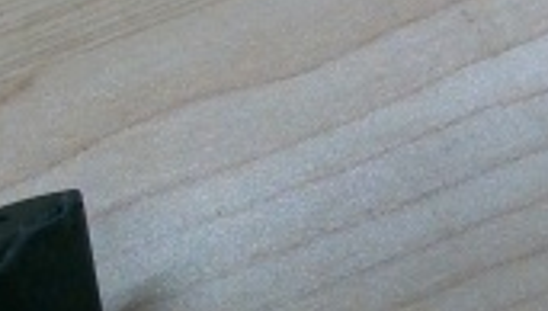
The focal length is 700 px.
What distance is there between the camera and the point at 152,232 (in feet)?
0.350

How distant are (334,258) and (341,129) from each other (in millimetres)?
21

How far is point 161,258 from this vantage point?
0.104 m

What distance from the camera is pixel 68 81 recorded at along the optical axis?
4.79 inches

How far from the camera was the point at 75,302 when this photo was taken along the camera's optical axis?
3.31 inches

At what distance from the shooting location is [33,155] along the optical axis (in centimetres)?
11.6

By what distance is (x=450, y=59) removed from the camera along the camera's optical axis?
4.47 inches

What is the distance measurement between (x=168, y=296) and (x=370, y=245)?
30 mm

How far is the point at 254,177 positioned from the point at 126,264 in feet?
0.074

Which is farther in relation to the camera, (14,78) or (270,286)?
(14,78)

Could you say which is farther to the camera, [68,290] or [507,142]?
[507,142]

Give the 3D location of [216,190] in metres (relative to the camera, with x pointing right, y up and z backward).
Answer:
(-0.008, -0.006, -0.108)

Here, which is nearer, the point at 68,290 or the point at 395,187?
the point at 68,290

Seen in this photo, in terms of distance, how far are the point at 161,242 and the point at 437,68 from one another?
5.1cm

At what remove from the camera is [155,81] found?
120 mm

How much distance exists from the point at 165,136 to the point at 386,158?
35 mm

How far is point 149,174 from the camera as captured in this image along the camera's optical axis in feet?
0.365

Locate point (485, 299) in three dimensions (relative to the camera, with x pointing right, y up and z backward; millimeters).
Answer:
(30, -20, -94)

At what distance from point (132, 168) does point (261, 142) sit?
0.020m

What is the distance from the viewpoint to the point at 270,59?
0.119m

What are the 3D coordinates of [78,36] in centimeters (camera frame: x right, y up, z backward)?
(-3.2, 1.9, -12.6)
